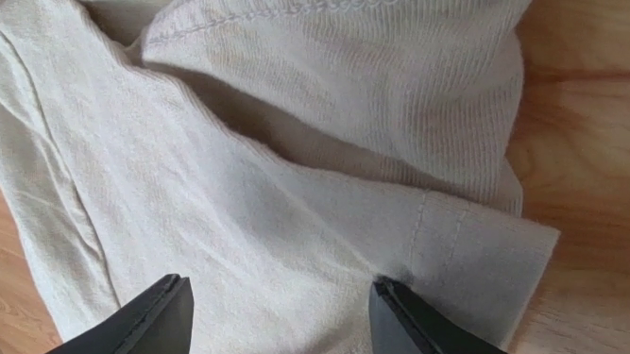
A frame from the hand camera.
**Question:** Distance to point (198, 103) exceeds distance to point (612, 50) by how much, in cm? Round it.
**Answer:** 5

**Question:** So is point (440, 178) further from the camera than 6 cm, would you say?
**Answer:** yes

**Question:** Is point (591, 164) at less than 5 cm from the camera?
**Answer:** no

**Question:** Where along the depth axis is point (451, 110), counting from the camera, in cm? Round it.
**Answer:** 11

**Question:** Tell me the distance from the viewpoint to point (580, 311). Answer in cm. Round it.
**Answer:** 12

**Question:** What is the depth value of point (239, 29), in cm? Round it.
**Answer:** 13

